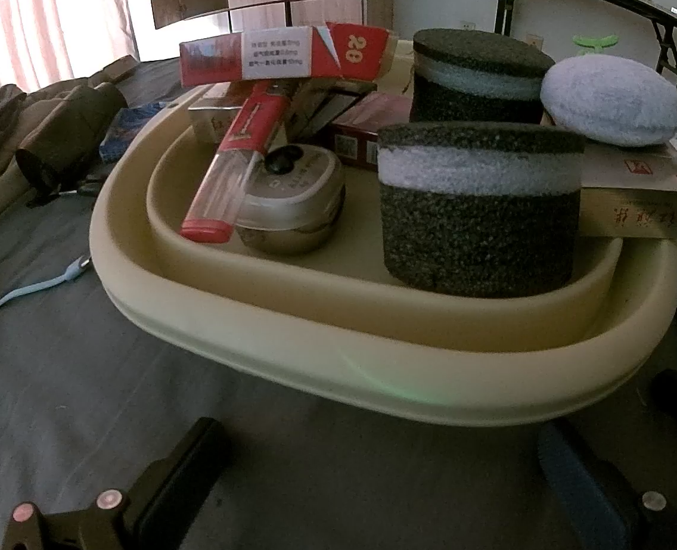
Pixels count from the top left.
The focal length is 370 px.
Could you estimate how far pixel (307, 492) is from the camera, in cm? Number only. 9.4
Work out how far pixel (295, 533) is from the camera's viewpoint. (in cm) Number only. 8.6
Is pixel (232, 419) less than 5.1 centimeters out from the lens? no
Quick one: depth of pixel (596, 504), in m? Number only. 0.056
